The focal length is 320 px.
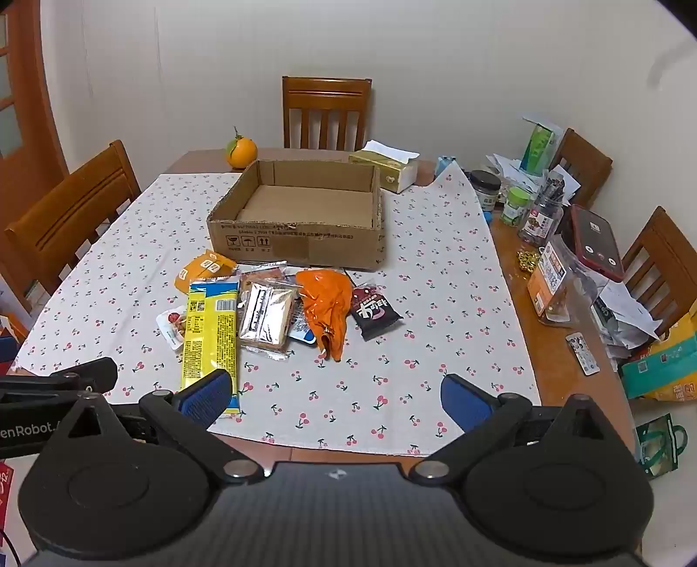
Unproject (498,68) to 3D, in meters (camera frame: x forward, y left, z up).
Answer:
(1.047, -0.725, 1.036)

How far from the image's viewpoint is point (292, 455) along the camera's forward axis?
29.9 centimetres

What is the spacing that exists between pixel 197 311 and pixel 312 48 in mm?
1316

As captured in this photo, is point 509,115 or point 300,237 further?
point 509,115

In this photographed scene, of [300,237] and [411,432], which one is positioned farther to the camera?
[300,237]

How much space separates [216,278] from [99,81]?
1.796 m

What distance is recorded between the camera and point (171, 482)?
0.046 meters

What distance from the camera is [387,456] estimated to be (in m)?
0.302

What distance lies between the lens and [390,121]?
1.327m

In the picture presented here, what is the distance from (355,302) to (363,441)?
0.602 ft

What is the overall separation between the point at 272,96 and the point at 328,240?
121.6 cm

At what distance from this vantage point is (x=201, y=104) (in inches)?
50.88

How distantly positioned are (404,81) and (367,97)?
19.6 cm

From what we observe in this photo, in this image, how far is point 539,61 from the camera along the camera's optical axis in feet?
3.162

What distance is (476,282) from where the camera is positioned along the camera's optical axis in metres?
0.488

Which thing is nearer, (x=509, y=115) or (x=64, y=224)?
(x=64, y=224)

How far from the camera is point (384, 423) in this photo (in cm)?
32.8

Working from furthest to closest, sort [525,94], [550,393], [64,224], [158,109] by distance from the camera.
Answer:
[158,109], [525,94], [64,224], [550,393]

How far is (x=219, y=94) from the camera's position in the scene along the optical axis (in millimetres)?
1260

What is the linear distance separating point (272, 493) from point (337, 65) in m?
1.527

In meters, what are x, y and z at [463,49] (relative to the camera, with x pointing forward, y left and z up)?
(1.023, -0.552, 1.087)

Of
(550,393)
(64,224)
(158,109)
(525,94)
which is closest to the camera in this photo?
(550,393)

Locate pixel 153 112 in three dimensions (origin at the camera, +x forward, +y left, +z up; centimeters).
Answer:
(130.6, 96.9, 98.8)
